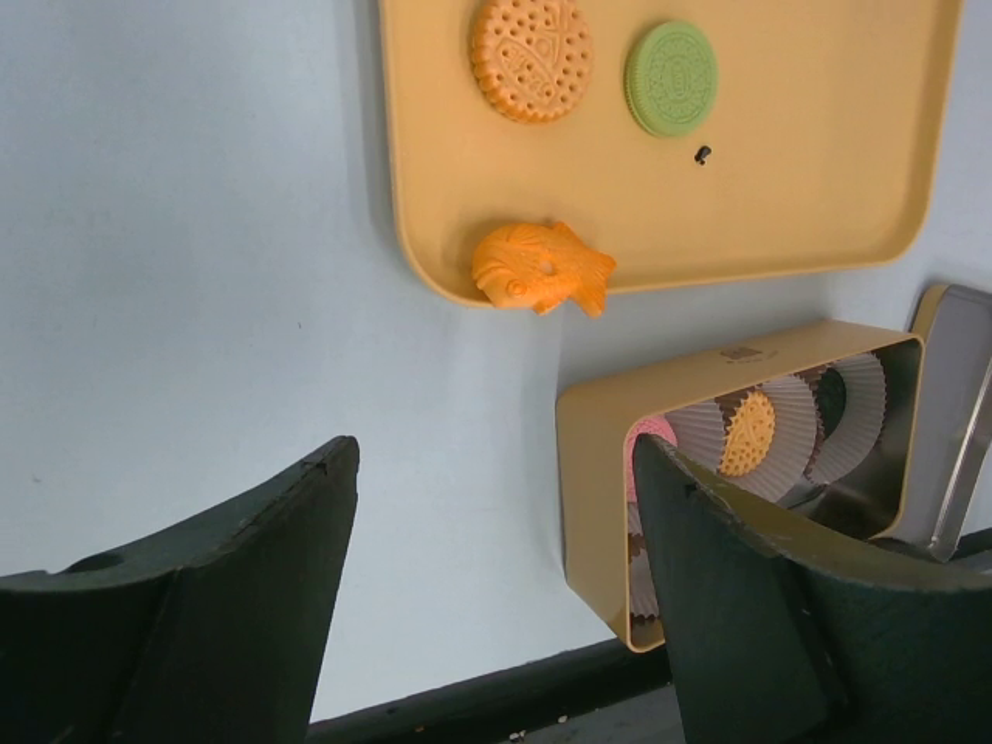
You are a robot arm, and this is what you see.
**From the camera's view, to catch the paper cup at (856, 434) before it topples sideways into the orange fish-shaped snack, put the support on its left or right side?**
left

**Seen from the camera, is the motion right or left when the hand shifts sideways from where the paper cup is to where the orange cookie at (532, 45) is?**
left

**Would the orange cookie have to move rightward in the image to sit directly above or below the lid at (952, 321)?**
yes

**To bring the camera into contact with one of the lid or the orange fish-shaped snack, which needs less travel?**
the orange fish-shaped snack

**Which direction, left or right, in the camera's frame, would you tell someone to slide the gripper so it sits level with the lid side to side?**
right

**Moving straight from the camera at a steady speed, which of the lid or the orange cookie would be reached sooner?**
the orange cookie

